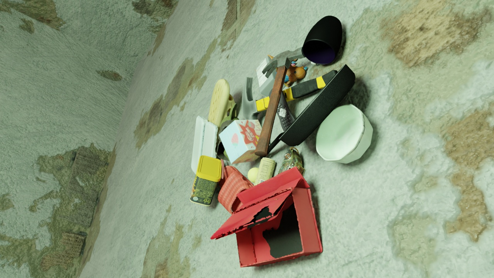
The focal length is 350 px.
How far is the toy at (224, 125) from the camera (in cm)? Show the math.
Edge pixels: (234, 103), (222, 159)
Actual span ≈ 17.3 cm
Span in pixels = sqrt((234 - 222)^2 + (159 - 103)^2) = 57 px
Distance from the camera = focal length * actual span / span in pixels = 350 * 17.3 / 57 = 106.2 cm
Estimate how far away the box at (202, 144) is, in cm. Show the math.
Edge pixels: (202, 117), (195, 173)
Actual span ≈ 19.6 cm
Span in pixels = sqrt((202 - 195)^2 + (173 - 117)^2) = 56 px
Distance from the camera = focal length * actual span / span in pixels = 350 * 19.6 / 56 = 122.5 cm
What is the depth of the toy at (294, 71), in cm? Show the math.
Edge pixels: (301, 66), (287, 86)
Actual span ≈ 7.0 cm
Span in pixels = sqrt((301 - 287)^2 + (86 - 66)^2) = 24 px
Distance from the camera = focal length * actual span / span in pixels = 350 * 7.0 / 24 = 102.1 cm
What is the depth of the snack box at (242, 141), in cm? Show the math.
Edge pixels: (240, 119), (240, 162)
Actual span ≈ 11.7 cm
Span in pixels = 162 - 119 = 43 px
Distance from the camera = focal length * actual span / span in pixels = 350 * 11.7 / 43 = 95.2 cm
